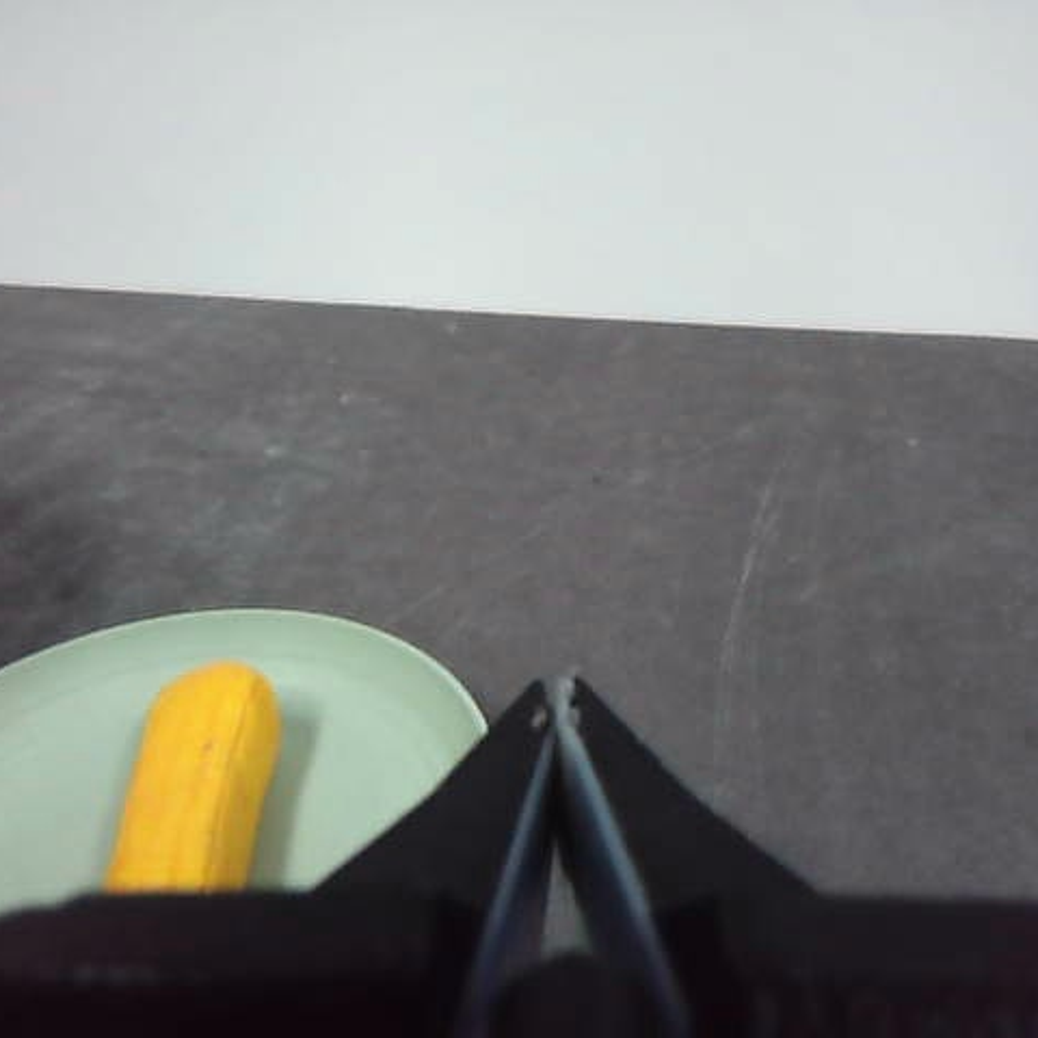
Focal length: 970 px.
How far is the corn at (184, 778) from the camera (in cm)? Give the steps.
Physical size ≈ 4.1 cm
Edges: (133, 766), (265, 798)
Size in pixels = sqrt((265 - 133)^2 + (798 - 766)^2) = 136 px
Distance from the camera = focal length * physical size / size in pixels = 970 * 4.1 / 136 = 29.2 cm
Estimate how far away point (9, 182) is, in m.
0.80
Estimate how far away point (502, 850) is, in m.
0.09
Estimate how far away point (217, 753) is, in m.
0.29
